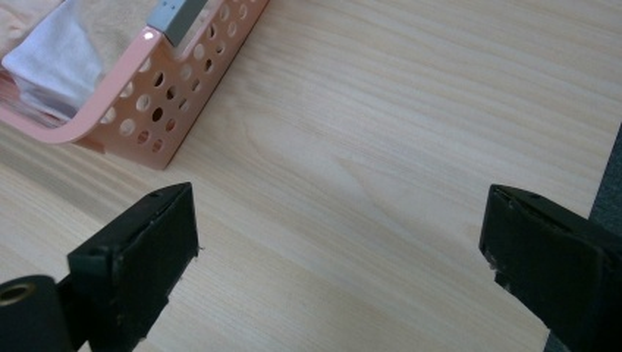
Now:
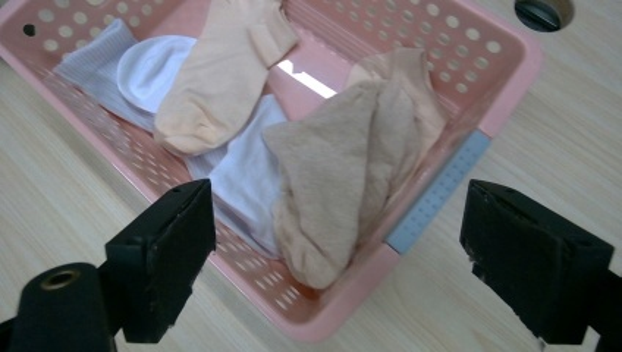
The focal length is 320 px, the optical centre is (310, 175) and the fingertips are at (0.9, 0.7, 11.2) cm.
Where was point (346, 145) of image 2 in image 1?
out of view
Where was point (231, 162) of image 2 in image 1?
[34, 43]
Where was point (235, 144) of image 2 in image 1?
[40, 27]
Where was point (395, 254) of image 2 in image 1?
[157, 34]
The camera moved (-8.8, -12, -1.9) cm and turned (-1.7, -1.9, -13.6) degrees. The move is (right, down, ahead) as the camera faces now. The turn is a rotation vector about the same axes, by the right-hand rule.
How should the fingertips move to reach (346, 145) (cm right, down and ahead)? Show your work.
Match in image 1: out of view, so can't triangulate
Estimated depth ~ 20.8 cm
Right of the camera = (x - centre x) * depth / focal length = (346 - 310) * 20.8 / 320 = 2.3 cm
Down from the camera = (y - centre y) * depth / focal length = (145 - 175) * 20.8 / 320 = -1.9 cm
Offset = (right, down, depth) - fingertips = (2.3, -1.9, 20.8) - (0.9, 0.7, 11.2) = (1.4, -2.6, 9.6) cm
Would the fingertips close on that exact spot? no
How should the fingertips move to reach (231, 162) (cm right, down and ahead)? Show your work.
Match in image 1: (34, 43)
Lens distortion: small
With the camera's turn undone = (34, 43) rotated by (1.7, 1.9, 13.6) degrees = (87, -24)
Parallax in y = -24 - 162 = -186 px
Pixels from centre = -24 - 175 = -199 px
Depth = (focal length * move down - pixels from centre * move ahead) / parallax = (320 * (-12) - (-199) * (-1.9)) / (-186) = (-3840 - 378.1) / (-186) = -4218.1 / (-186) = 22.7 cm
Right of the camera = (x - centre x) * depth / focal length = (231 - 310) * 22.7 / 320 = -5.6 cm
Down from the camera = (y - centre y) * depth / focal length = (162 - 175) * 22.7 / 320 = -0.9 cm
Offset = (right, down, depth) - fingertips = (-5.6, -0.9, 22.7) - (0.9, 0.7, 11.2) = (-6.5, -1.6, 11.5) cm
Would the fingertips close on that exact spot? no
